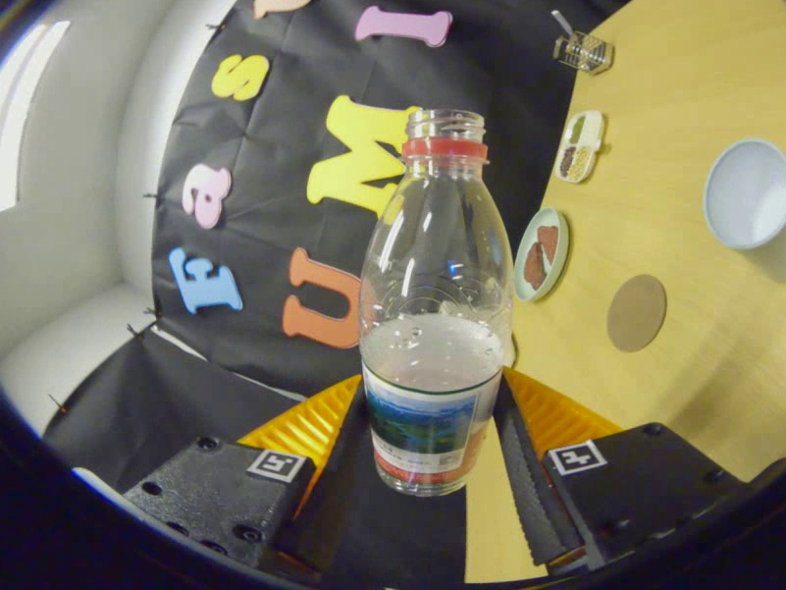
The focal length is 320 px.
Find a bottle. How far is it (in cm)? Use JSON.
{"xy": [436, 279], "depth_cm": 9.5}
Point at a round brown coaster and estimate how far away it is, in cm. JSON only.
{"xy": [636, 311], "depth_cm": 31.5}
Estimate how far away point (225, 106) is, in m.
0.902
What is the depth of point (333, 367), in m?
0.937
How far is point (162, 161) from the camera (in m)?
0.992
